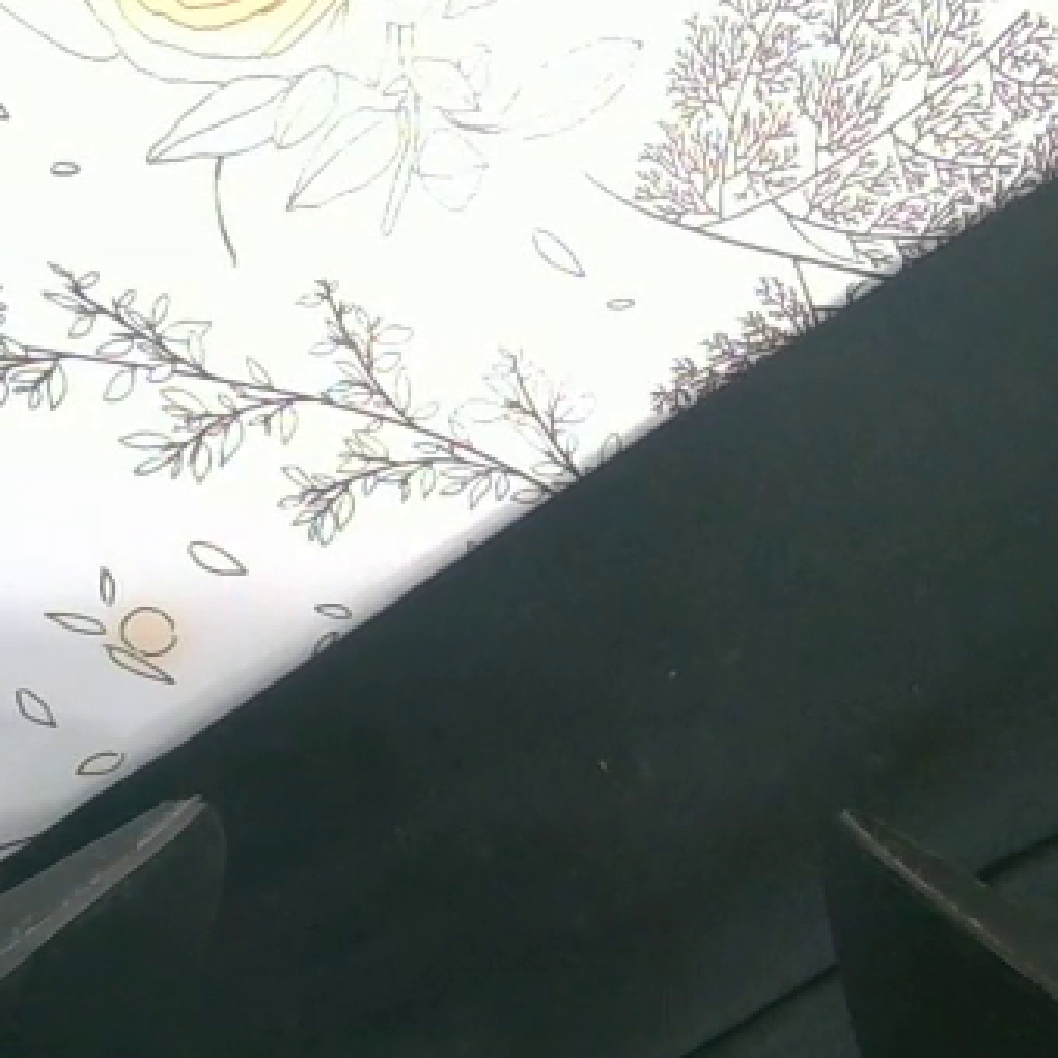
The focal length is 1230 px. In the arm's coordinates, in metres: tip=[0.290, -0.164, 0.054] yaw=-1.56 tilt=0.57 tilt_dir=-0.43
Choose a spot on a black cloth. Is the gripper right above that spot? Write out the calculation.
Black cloth: at (1000, 567)
Going straight down, the gripper lands at: (450, 727)
Offset right in the image ≈ 0.087 m
Offset up in the image ≈ 0.020 m
Image right, in the arm's axes = (cos(yaw), sin(yaw)) = (cos(-1.56), sin(-1.56)) = (0.011, -1.000)
Image up, in the arm's axes = (-sin(yaw), cos(yaw)) = (1.000, 0.011)
Move = offset right · image right + offset up · image up = 0.087 · (0.011, -1.000) + 0.020 · (1.000, 0.011) = (0.021, -0.087) m
Goal = tip + move = (0.290, -0.164) + (0.021, -0.087) = (0.311, -0.251) m
Distance to move = √(0.021² + (-0.087)²) = 0.089 m
Lined up (within 0.02 m)? 0.089 ≥ 0.02, so no
